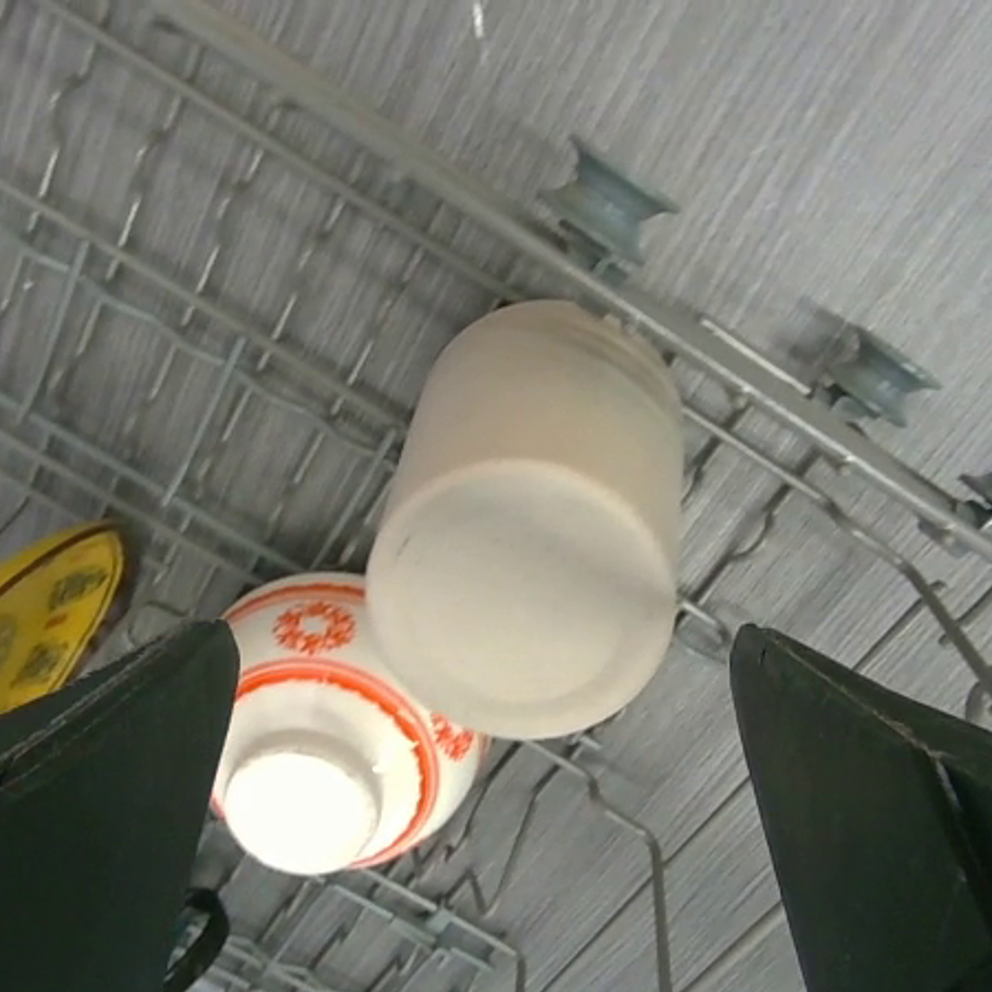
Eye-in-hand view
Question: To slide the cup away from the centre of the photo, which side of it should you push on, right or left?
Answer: right

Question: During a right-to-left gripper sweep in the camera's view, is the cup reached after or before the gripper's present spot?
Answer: after

